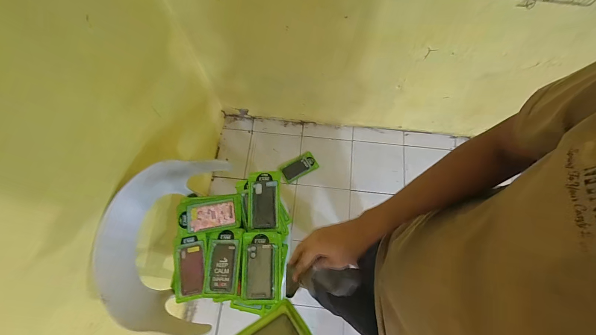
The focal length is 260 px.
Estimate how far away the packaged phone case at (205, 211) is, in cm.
90.2
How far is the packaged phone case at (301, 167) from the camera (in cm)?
149.6
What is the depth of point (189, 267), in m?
0.849
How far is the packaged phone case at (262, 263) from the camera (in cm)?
83.4
